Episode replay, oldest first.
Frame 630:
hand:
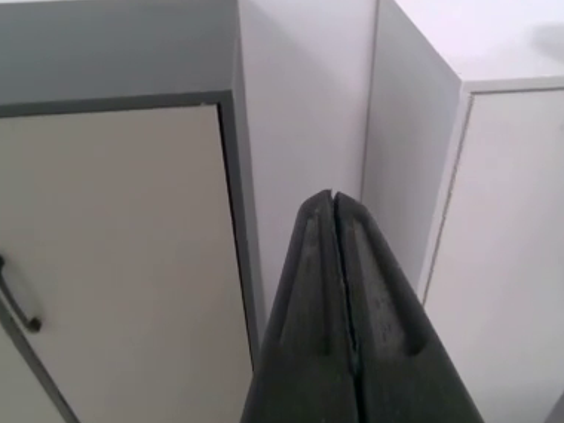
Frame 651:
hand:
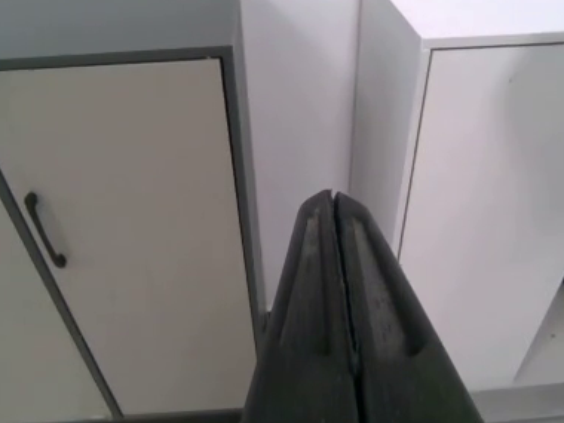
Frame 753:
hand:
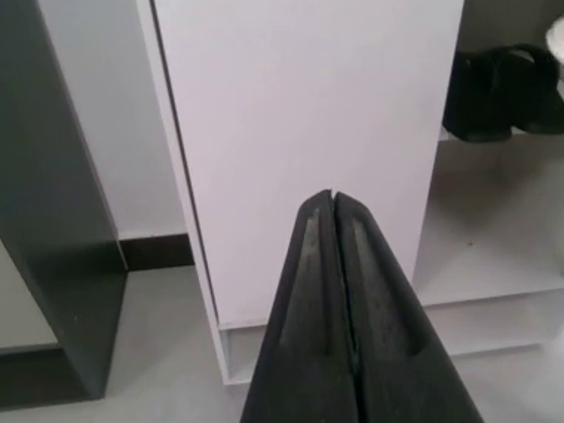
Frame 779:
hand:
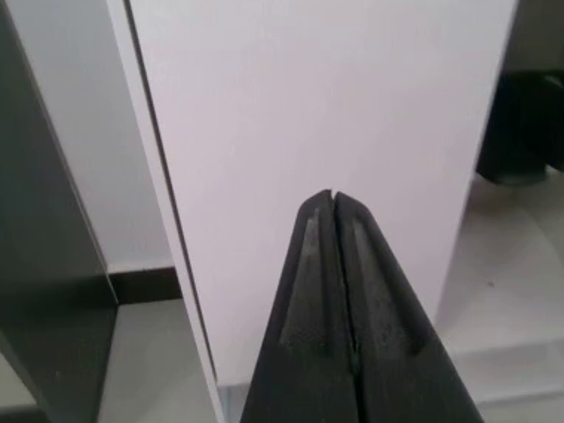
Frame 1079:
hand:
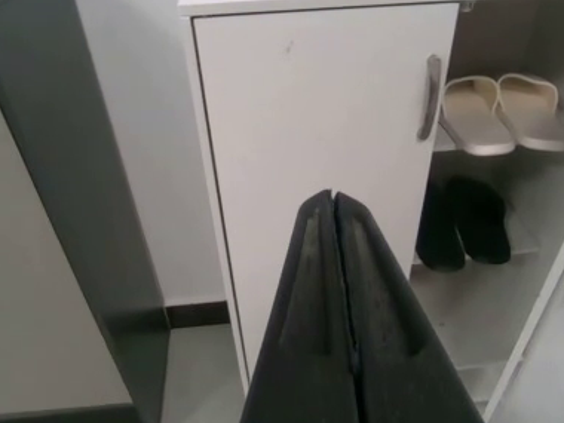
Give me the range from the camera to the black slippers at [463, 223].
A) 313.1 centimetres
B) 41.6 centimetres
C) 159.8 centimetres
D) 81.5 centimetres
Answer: D) 81.5 centimetres
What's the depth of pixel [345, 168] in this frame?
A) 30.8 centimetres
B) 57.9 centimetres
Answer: B) 57.9 centimetres
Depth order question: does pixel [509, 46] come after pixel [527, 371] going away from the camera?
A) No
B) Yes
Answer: A) No
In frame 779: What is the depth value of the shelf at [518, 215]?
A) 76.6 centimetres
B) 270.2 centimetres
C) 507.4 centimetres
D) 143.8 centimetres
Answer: A) 76.6 centimetres
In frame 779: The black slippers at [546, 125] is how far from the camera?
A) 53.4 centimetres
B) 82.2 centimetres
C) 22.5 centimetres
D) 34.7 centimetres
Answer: A) 53.4 centimetres
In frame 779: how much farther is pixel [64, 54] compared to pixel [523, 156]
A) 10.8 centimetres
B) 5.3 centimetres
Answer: A) 10.8 centimetres
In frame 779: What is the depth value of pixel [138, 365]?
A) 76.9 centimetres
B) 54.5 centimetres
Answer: A) 76.9 centimetres
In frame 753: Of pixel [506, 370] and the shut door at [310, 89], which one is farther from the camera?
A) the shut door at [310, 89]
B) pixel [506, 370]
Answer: B) pixel [506, 370]
